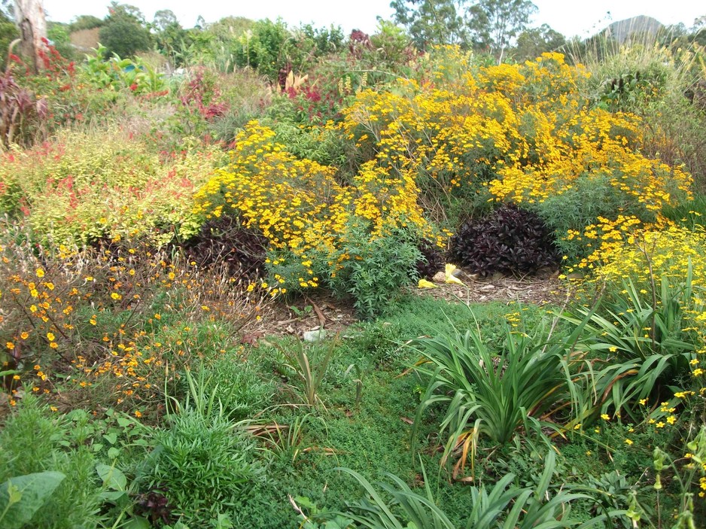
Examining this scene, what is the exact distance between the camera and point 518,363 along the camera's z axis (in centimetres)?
319

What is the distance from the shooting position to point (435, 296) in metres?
5.24

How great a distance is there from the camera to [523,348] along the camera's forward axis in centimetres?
326

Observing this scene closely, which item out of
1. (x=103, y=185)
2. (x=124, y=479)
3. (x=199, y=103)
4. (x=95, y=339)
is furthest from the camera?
(x=199, y=103)

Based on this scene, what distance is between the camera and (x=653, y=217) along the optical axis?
18.7 ft

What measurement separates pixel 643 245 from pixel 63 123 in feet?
27.8

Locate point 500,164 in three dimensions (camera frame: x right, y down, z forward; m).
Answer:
(1.79, -1.21, 6.79)

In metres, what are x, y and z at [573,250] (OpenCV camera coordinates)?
(2.18, -0.14, 5.53)

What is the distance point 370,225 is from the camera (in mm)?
5582

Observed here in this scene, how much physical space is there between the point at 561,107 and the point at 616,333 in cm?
538

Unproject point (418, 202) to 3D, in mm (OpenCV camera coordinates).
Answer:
(799, -758, 6789)

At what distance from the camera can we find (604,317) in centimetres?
388

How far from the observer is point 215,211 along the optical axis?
5.62m

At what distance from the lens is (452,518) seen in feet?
8.64

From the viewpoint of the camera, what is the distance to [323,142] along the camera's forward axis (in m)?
7.63

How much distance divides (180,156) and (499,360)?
5.31 meters

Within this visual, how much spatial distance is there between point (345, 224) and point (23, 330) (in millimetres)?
2762

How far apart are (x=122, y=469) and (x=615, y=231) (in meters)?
4.23

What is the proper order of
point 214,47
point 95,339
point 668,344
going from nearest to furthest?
point 668,344 → point 95,339 → point 214,47

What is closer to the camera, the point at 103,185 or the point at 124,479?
the point at 124,479

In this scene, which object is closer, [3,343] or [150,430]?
[150,430]

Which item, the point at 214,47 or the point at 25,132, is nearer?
the point at 25,132

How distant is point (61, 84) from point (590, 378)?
9.37 m
